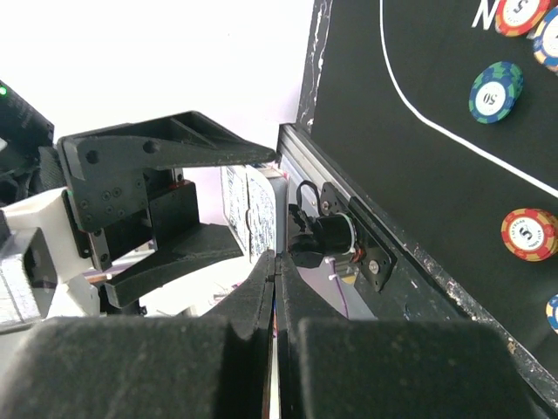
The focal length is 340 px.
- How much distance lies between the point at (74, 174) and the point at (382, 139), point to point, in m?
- 0.357 m
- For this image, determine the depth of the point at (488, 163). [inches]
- 12.0 in
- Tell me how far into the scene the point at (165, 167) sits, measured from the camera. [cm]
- 21.4 cm
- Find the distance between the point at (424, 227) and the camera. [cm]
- 39.2 cm
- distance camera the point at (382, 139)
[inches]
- 17.3 in
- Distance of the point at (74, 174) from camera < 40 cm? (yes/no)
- yes
